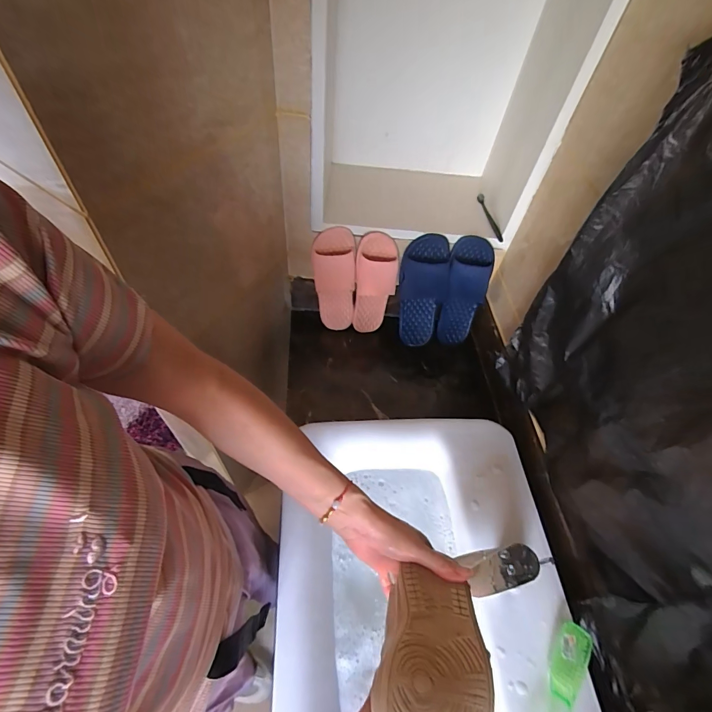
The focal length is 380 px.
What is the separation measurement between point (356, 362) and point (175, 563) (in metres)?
0.692

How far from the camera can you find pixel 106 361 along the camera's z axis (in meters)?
0.284

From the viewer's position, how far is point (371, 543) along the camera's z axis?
41.2cm

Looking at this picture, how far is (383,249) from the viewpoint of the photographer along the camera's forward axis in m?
0.862

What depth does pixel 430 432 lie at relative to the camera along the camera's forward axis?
74.4 centimetres

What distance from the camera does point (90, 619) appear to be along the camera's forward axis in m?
0.190

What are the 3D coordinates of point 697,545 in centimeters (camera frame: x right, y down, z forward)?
(35.1, 19.5, 39.2)

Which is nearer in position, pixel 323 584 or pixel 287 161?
pixel 323 584

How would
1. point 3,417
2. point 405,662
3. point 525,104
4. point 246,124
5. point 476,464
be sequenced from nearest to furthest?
1. point 3,417
2. point 405,662
3. point 246,124
4. point 476,464
5. point 525,104

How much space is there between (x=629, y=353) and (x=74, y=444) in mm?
570

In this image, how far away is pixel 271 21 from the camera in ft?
1.955

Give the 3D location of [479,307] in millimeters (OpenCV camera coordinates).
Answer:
(301, -119, 927)

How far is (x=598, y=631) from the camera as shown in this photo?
22.39 inches

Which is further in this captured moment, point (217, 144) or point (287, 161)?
point (287, 161)

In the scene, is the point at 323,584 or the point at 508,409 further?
the point at 508,409

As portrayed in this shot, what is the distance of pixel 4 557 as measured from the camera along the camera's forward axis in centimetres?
17.3

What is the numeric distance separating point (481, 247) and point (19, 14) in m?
0.793

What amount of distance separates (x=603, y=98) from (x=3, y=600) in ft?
2.739

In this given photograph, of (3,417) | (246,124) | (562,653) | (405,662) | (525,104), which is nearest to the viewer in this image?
(3,417)

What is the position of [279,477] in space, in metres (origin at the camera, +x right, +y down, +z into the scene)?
(-0.085, 0.133, 0.420)

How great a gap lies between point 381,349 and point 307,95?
569 millimetres

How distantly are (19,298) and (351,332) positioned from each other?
0.814 m

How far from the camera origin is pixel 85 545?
0.196 meters
